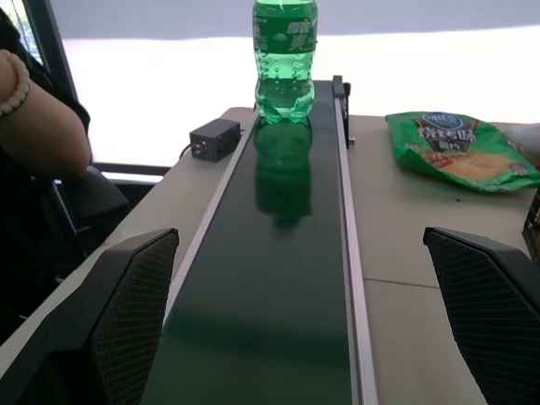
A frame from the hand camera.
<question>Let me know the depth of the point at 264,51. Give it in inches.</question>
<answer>13.7 inches</answer>
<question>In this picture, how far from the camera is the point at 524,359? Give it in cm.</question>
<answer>6.4 centimeters</answer>
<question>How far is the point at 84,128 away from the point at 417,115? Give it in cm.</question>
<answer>48.8 centimeters</answer>
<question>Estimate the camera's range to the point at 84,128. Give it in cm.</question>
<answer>55.9 centimeters</answer>
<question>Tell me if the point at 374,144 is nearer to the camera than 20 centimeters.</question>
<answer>no</answer>
